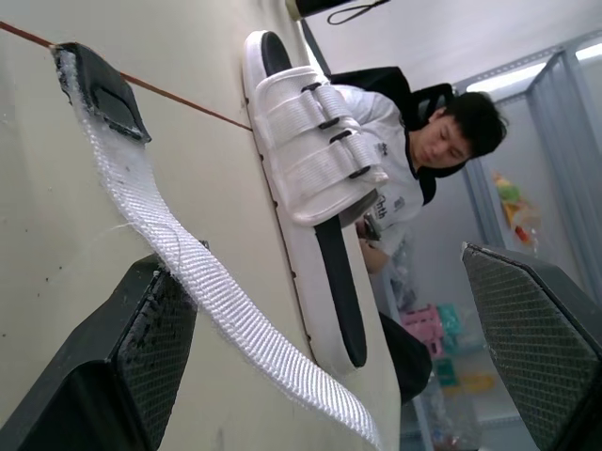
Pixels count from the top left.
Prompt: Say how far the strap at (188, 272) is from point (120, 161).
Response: roughly 29 mm

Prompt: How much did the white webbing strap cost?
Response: I can't tell the strap's cost from the photo.

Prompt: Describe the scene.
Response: A white woven strap with a black end piece is in front of a pale tabletop, with a white and black strapped item lying behind it. A dark-haired person in a white top sits beyond the table, and shelves with colorful items are in the background. The view is tilted, with dark textured gripper fingers at the edges.

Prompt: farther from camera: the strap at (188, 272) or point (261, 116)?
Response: Point (261, 116) lies farther out.

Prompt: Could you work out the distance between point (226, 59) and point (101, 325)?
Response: 241 mm

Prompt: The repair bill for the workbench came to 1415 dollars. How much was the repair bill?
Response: The repair bill was 1415 dollars.

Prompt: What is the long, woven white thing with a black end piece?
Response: It is a webbing strap.

